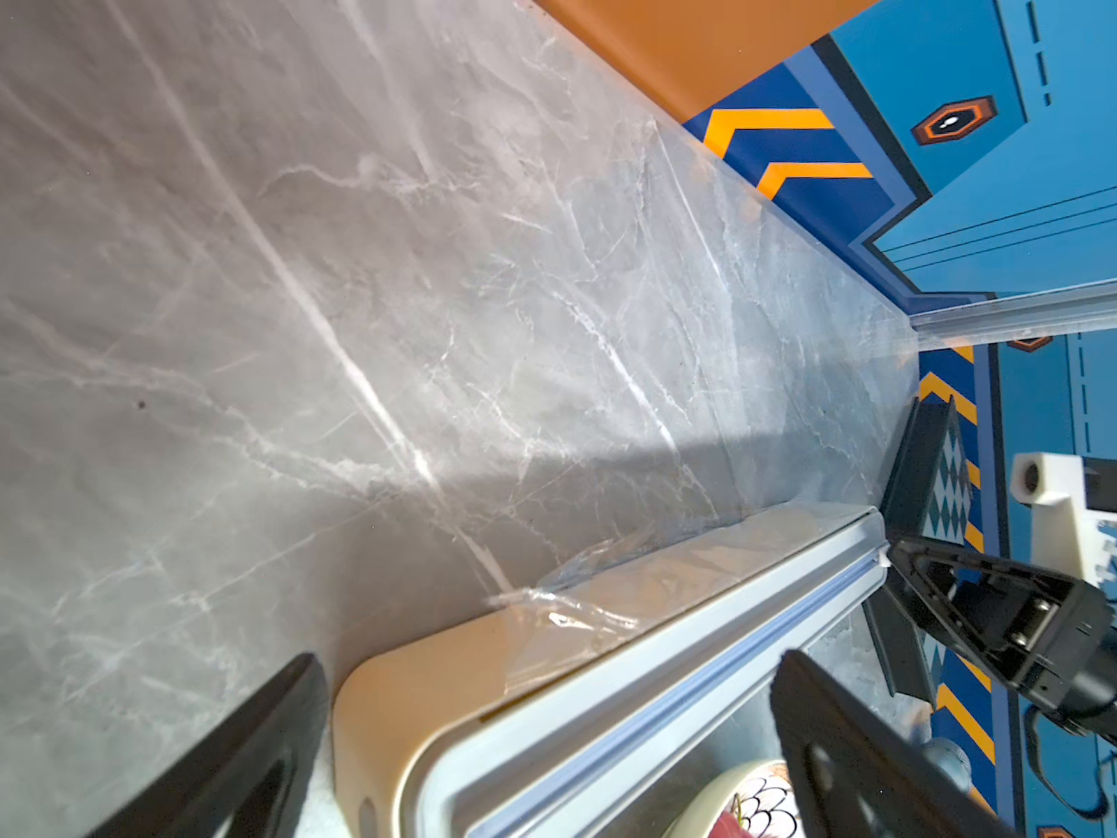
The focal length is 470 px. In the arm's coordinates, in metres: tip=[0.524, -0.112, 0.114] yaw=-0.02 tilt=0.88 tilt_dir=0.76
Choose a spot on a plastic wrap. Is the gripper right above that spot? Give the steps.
Plastic wrap: pixel (546, 612)
Going straight down, the gripper lands at: (379, 587)
Error right in the image ≈ 0.063 m
Error up in the image ≈ -0.017 m
Image right, in the arm's axes = (cos(yaw), sin(yaw)) = (cos(-0.02), sin(-0.02)) = (1.000, -0.020)
Image up, in the arm's axes = (-sin(yaw), cos(yaw)) = (0.020, 1.000)
Move = error right × image right + error up × image up = 0.063 × (1.000, -0.020) + (-0.017) × (0.020, 1.000) = (0.063, -0.018) m
Goal = tip + move = (0.524, -0.112) + (0.063, -0.018) = (0.587, -0.130) m
Length of the move = √(0.063² + (-0.018)²) = 0.066 m
Lined up (within 0.02 m)? 0.066 ≥ 0.02, so no
